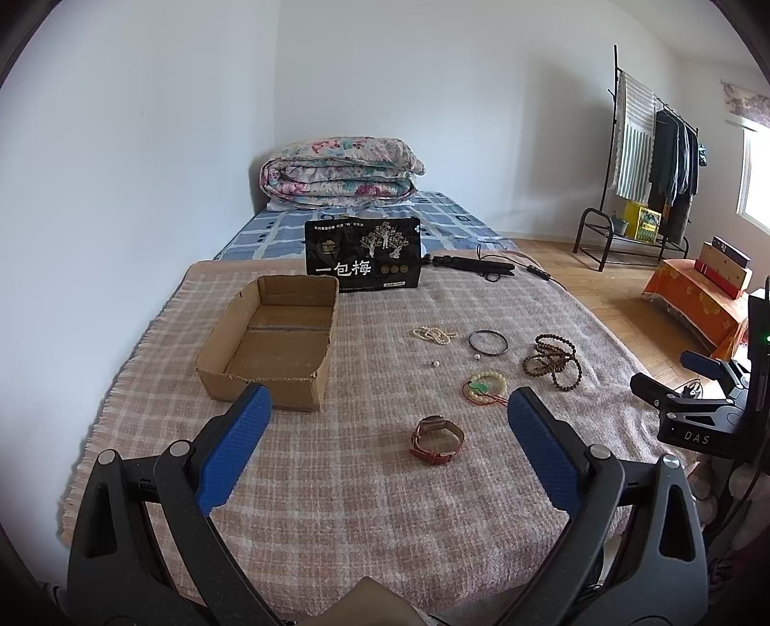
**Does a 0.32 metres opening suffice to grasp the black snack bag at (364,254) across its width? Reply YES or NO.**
YES.

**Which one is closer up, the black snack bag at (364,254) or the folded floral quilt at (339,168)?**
The black snack bag is nearer the lens.

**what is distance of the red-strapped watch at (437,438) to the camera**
About 32.6 centimetres.

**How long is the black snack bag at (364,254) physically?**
About 23.9 centimetres, I think.

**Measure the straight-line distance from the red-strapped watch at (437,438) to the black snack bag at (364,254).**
I'd say 38.8 centimetres.

